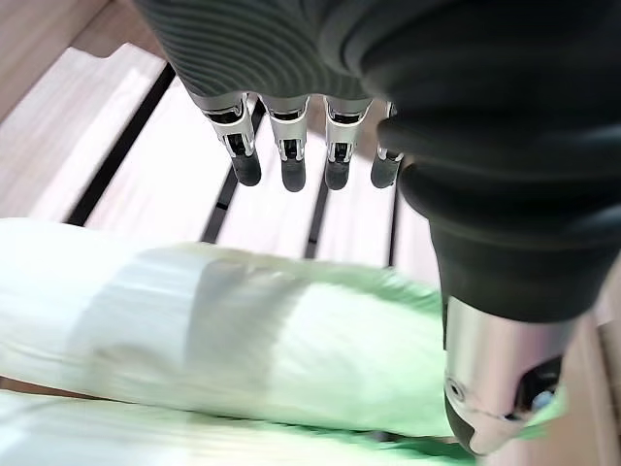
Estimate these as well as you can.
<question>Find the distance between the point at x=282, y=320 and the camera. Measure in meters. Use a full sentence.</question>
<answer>In camera coordinates, the point at x=282, y=320 has a depth of 0.214 m.</answer>
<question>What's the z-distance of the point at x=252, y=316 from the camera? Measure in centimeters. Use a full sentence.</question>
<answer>Along the camera's viewing axis, the point at x=252, y=316 is 20.9 cm out.</answer>
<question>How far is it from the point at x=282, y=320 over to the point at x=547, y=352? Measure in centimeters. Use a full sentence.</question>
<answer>The point at x=282, y=320 and the point at x=547, y=352 sit about 16.4 cm from each other.</answer>
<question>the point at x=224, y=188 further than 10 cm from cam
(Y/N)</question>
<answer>Y.</answer>
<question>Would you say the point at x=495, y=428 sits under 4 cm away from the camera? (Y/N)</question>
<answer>N.</answer>
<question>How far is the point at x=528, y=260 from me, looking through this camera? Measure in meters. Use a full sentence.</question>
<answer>The point at x=528, y=260 has a depth from the camera of 0.061 m.</answer>
